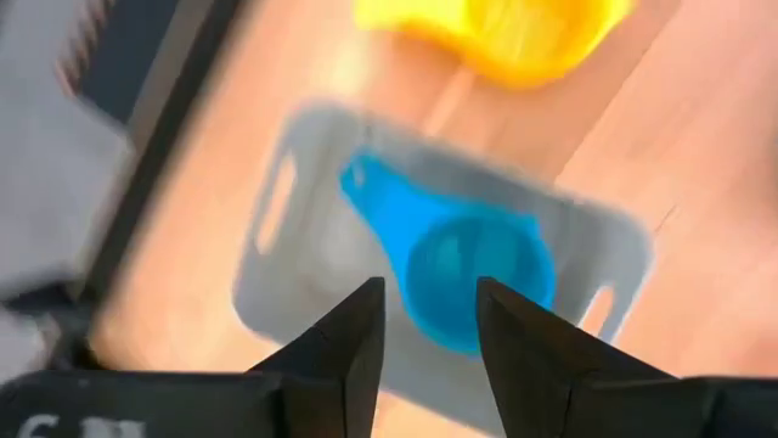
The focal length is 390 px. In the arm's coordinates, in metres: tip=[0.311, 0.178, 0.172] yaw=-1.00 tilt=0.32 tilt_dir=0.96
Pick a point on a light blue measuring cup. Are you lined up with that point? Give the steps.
Light blue measuring cup: at (455, 241)
Going straight down, the gripper lands at: (437, 245)
Error right in the image ≈ 0.010 m
Error up in the image ≈ 0.002 m
Image right, in the arm's axes = (cos(yaw), sin(yaw)) = (cos(-1.00), sin(-1.00)) = (0.540, -0.841)
Image up, in the arm's axes = (-sin(yaw), cos(yaw)) = (0.841, 0.540)
Move = error right × image right + error up × image up = 0.010 × (0.540, -0.841) + 0.002 × (0.841, 0.540) = (0.007, -0.007) m
New position = tip + move = (0.311, 0.178) + (0.007, -0.007) = (0.318, 0.171) m
Distance to move = √(0.007² + (-0.007)²) = 0.010 m
Lined up (within 0.02 m)? 0.010 < 0.02, so yes
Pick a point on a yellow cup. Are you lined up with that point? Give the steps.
Yellow cup: at (523, 40)
Going straight down, the gripper lands at: (437, 245)
Error right in the image ≈ 0.047 m
Error up in the image ≈ 0.114 m
Image right, in the arm's axes = (cos(yaw), sin(yaw)) = (cos(-1.00), sin(-1.00)) = (0.540, -0.841)
Image up, in the arm's axes = (-sin(yaw), cos(yaw)) = (0.841, 0.540)
Move = error right × image right + error up × image up = 0.047 × (0.540, -0.841) + 0.114 × (0.841, 0.540) = (0.121, 0.022) m
New position = tip + move = (0.311, 0.178) + (0.121, 0.022) = (0.432, 0.200) m
Distance to move = √(0.121² + 0.022²) = 0.123 m
Lined up (within 0.02 m)? 0.123 ≥ 0.02, so no
